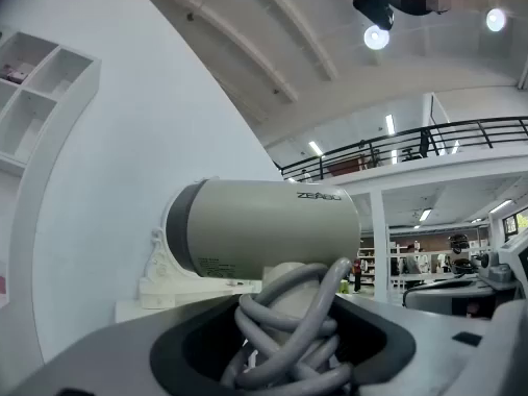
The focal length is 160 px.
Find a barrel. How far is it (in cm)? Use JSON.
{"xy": [264, 227], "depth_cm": 9.5}
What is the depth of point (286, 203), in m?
0.098
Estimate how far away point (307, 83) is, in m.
3.879
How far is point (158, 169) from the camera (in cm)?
78.5
